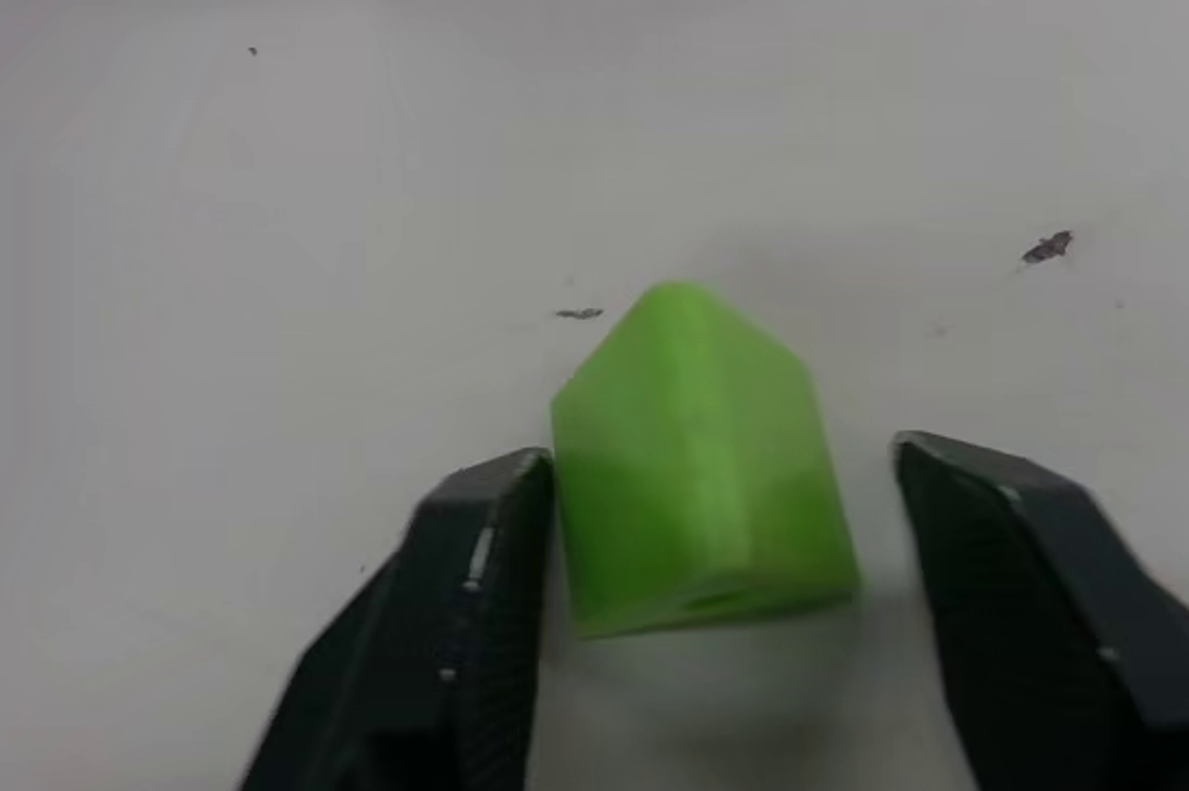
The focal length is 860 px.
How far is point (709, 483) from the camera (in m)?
0.075
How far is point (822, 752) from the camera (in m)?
0.086
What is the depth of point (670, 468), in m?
0.079
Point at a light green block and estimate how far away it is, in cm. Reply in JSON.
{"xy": [698, 494], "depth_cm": 7.5}
